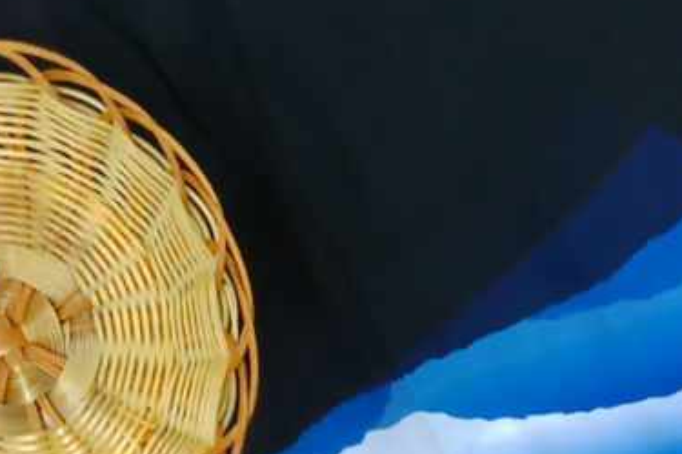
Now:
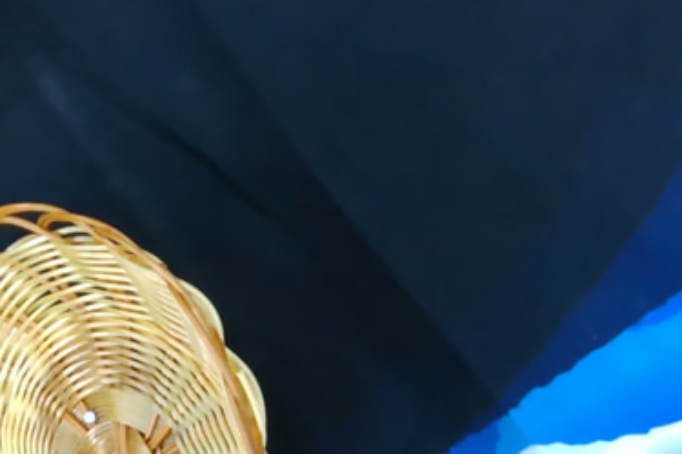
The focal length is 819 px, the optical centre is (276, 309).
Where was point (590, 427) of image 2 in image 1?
[475, 403]
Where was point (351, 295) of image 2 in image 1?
[276, 236]
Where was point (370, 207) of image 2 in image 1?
[312, 154]
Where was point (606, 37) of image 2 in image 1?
[566, 39]
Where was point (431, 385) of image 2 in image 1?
[336, 339]
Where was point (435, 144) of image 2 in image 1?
[387, 105]
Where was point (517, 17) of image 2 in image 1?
[489, 0]
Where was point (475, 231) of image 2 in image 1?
[408, 198]
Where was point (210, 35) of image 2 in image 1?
out of view
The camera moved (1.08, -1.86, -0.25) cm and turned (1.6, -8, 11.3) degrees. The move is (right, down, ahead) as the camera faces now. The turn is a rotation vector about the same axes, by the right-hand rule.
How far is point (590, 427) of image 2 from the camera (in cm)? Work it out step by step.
Match in image 1: (475, 403)
Lens distortion: small
Corrected for the turn = (475, 403) rotated by (-1.6, 8, -11.3) degrees = (619, 377)
Parallax in y = 377 - 427 = -50 px
Pixels from centre = 377 - 309 = 68 px
Depth = (focal length * move down - pixels from centre * move ahead) / parallax = (819 * (-1.86) - 68 * (-0.25)) / (-50) = (-1523.34 - (-17)) / (-50) = -1506.34 / (-50) = 30.1 cm
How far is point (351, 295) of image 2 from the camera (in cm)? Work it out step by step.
Match in image 1: (276, 236)
Lens distortion: small
Corrected for the turn = (276, 236) rotated by (-1.6, 8, -11.3) degrees = (378, 248)
Parallax in y = 248 - 295 = -47 px
Pixels from centre = 248 - 309 = -61 px
Depth = (focal length * move down - pixels from centre * move ahead) / parallax = (819 * (-1.86) - (-61) * (-0.25)) / (-47) = (-1523.34 - 15.25) / (-47) = -1538.59 / (-47) = 32.7 cm
